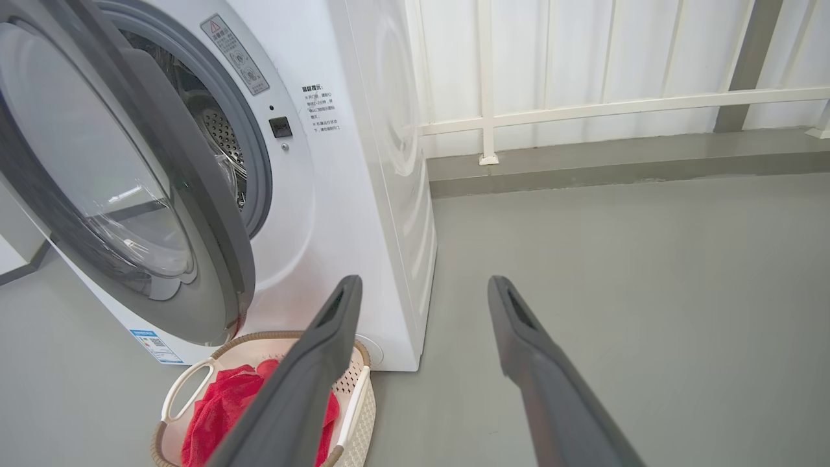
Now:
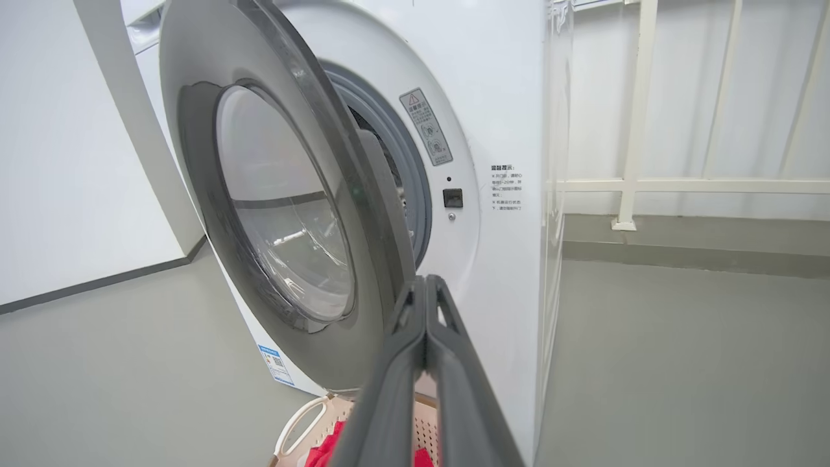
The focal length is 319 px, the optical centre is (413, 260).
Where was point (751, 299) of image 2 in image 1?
[587, 206]
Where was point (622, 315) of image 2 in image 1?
[490, 236]
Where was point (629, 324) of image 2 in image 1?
[496, 242]
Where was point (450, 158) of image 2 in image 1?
[266, 86]
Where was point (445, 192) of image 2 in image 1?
[271, 122]
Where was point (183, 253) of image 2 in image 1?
[24, 260]
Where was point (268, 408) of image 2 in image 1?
[160, 392]
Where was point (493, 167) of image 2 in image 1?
[304, 89]
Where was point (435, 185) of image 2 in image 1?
[260, 115]
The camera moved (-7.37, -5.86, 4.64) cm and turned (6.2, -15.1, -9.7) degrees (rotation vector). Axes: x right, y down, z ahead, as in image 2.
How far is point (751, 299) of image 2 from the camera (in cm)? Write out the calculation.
Match in image 1: (587, 206)
Lens distortion: too large to triangulate
Depth by eye ≈ 82.3 cm
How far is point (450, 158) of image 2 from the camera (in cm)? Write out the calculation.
Match in image 1: (266, 86)
Lens distortion: small
Corrected for the turn = (266, 86) rotated by (-6.2, 15.1, 9.7) degrees = (387, 125)
Parallax in x = 387 − 450 = -63 px
Pixels from centre = 387 − 413 = -26 px
Depth = (focal length × move right − pixels from centre × move ahead) / parallax = (319 × (-7.37) − (-26) × 4.64) / (-63) = (-2351.03 − (-120.64)) / (-63) = -2230.39 / (-63) = 35.4 cm
